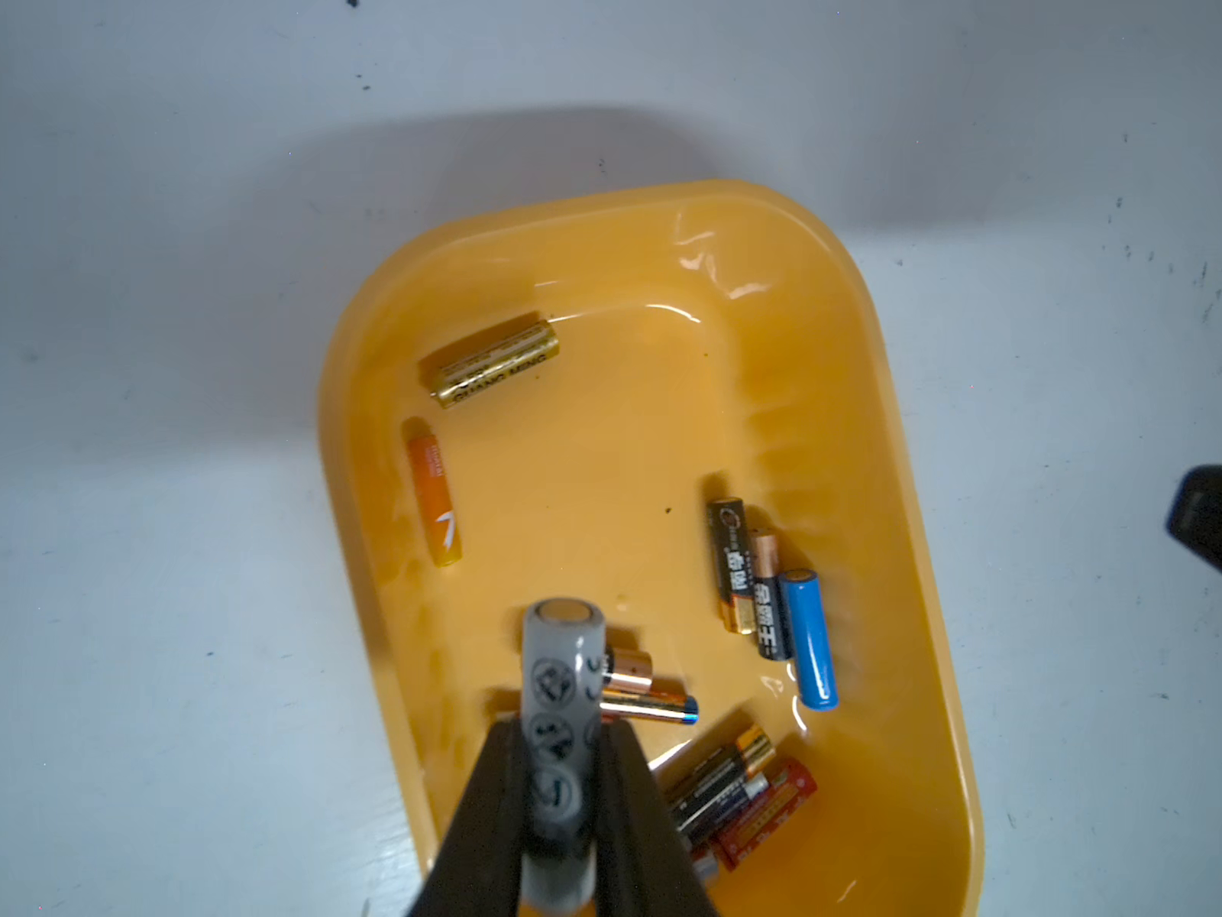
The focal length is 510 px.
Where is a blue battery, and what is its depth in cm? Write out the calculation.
Pixel: (796, 581)
Endpoints: (797, 569), (821, 710)
Size in the image = √((821 − 797)² + (710 − 569)²) = 143 px
Real size ≈ 5.2 cm
Distance from the camera = focal length × real size / size in the image = 510 × 5.2 / 143 = 18.5 cm
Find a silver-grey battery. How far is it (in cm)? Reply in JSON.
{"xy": [563, 647], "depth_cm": 8.5}
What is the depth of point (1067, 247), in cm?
26.6
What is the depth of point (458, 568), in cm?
19.0
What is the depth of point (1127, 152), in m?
0.277
